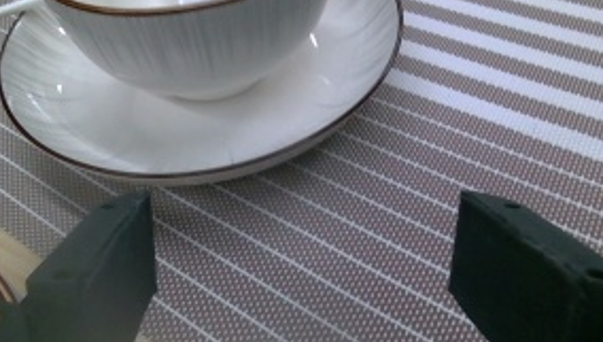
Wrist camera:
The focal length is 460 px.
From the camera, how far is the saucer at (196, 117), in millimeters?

205 mm

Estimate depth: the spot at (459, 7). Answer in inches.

10.2 in

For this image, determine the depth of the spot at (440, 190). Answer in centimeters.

18.7 cm

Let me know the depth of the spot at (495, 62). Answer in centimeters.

23.1 cm

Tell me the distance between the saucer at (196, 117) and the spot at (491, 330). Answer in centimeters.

15.3 cm

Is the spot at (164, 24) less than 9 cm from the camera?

no

